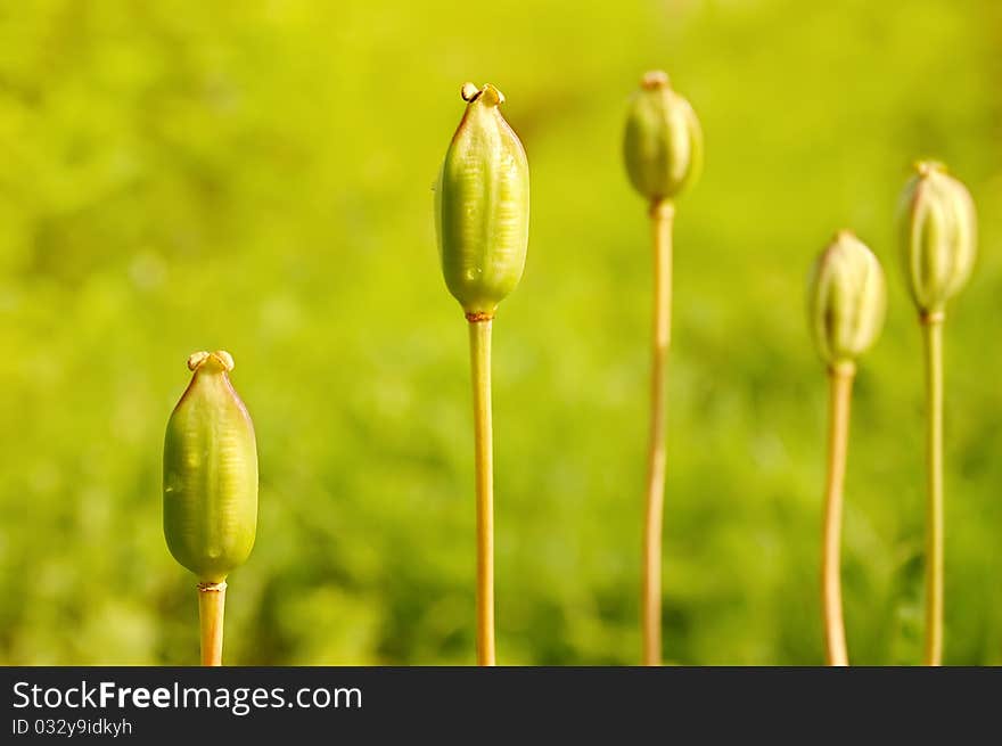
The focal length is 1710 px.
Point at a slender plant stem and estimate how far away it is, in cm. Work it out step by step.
Location: (658, 432)
Endpoints: (648, 664), (665, 199)
Size in pixels = sqrt((665 - 648)^2 + (664 - 199)^2) = 465 px
True size: about 11.0 cm
Depth = focal length * true size / size in pixels = 1710 * 11.0 / 465 = 40.5 cm
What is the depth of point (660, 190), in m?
0.398
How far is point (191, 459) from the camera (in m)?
0.286
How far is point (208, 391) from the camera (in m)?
0.285
